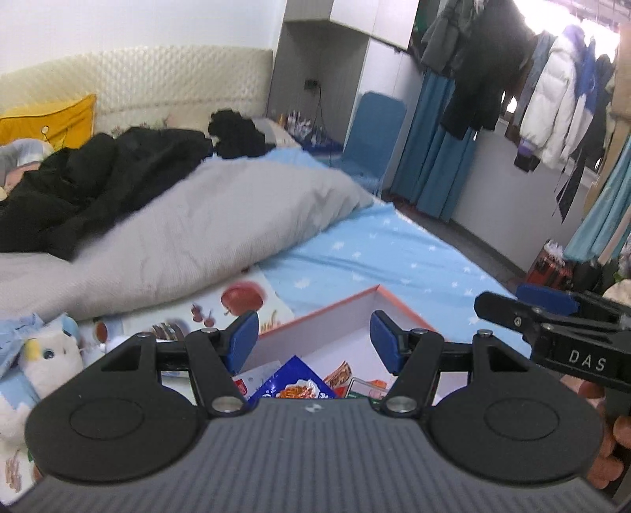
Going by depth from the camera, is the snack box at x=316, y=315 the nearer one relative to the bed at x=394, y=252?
yes

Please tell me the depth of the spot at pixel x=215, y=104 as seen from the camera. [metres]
approximately 1.63m

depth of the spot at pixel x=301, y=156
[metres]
approximately 1.43m

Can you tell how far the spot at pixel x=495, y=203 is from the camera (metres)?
approximately 2.01m

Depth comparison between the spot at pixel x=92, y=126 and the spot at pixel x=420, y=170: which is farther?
the spot at pixel x=420, y=170

